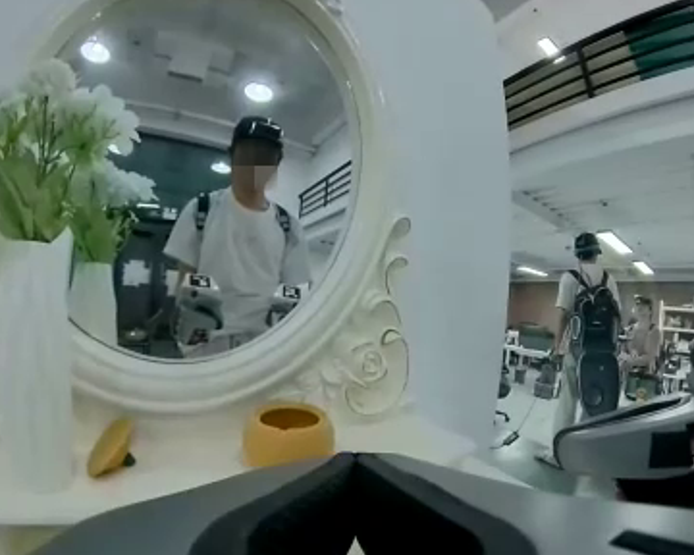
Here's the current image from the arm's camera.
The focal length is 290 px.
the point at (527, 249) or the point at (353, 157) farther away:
point at (527, 249)
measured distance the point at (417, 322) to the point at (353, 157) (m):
0.29
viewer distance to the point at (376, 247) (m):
0.40
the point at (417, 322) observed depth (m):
0.50
